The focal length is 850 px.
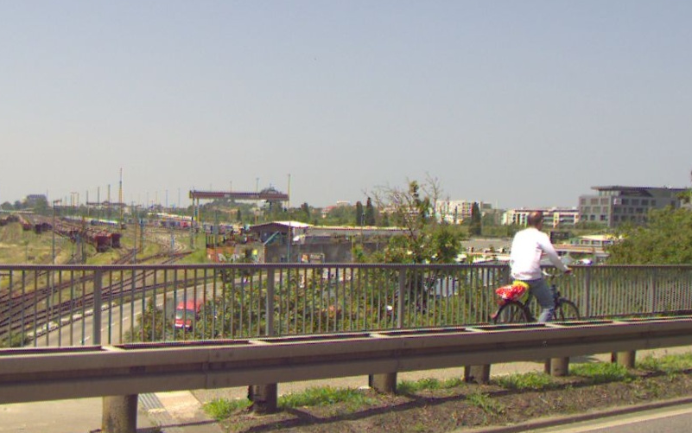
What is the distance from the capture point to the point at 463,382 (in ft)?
27.6

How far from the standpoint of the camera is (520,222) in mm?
11188

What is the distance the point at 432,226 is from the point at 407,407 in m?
13.9

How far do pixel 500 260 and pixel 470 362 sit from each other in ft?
8.31

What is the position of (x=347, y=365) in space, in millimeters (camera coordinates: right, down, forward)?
(-3, 1163, 7067)

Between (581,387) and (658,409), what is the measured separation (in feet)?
2.41

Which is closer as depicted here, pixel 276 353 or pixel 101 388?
pixel 101 388

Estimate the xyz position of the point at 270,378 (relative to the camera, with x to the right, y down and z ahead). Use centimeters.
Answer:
(-58, 119, 648)

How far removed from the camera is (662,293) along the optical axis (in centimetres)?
1809

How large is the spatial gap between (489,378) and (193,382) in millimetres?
3571

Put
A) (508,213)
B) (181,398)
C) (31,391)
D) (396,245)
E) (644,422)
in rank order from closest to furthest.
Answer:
(31,391) < (181,398) < (644,422) < (508,213) < (396,245)

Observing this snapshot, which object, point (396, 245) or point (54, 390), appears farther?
point (396, 245)

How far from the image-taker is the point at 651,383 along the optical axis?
385 inches

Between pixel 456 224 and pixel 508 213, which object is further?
pixel 456 224

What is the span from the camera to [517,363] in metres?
10.5

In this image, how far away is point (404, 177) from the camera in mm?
21826

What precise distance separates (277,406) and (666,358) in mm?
6046

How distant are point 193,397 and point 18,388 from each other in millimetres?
2418

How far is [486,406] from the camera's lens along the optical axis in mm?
7761

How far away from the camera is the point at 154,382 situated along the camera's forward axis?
18.8 feet

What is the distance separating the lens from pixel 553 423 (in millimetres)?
7941

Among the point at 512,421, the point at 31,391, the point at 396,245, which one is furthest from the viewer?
the point at 396,245

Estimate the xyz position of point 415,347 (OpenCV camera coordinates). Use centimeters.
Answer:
(57, 110, 765)
